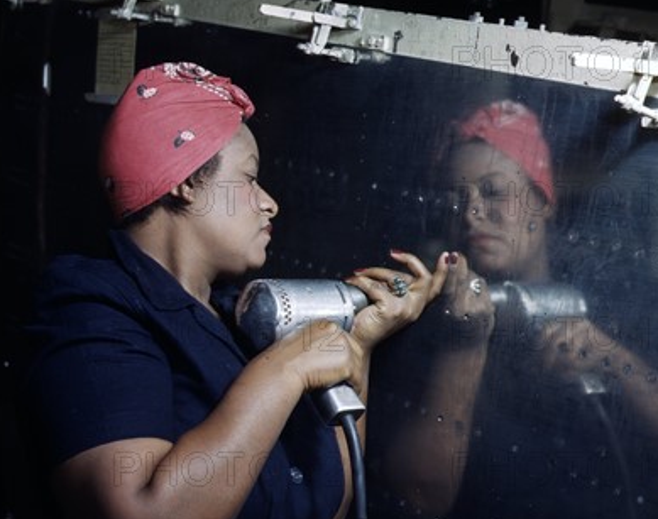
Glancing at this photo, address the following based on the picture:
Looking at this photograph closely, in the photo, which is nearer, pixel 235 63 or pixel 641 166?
pixel 641 166

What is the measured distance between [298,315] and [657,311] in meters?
0.52

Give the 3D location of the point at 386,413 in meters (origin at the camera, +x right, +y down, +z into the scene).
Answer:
(0.10, 0.27, 1.76)

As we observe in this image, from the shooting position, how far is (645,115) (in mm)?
1318

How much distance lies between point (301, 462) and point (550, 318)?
0.48 m

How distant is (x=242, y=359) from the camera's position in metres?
1.60

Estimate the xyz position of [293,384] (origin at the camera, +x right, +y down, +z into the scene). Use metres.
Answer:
(-0.05, 0.18, 1.42)

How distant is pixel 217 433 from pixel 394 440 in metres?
0.50

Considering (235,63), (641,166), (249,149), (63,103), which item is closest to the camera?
(641,166)

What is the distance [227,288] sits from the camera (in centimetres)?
182

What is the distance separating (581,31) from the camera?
318 centimetres

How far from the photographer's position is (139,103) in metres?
1.56

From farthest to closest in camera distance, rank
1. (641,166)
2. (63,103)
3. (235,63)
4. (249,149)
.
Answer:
(63,103) → (235,63) → (249,149) → (641,166)

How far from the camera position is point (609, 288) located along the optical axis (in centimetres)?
141

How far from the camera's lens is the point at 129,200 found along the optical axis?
1572mm

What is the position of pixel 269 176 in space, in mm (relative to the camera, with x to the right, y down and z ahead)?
(-113, -158, 1922)

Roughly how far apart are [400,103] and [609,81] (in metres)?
0.38

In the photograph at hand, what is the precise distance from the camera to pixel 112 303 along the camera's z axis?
1.46 meters

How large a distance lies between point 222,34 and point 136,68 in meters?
0.32

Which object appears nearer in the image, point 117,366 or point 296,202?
point 117,366

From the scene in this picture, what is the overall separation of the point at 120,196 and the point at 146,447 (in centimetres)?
44

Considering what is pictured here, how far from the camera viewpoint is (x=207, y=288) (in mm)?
1645

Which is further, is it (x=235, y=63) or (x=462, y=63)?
(x=235, y=63)
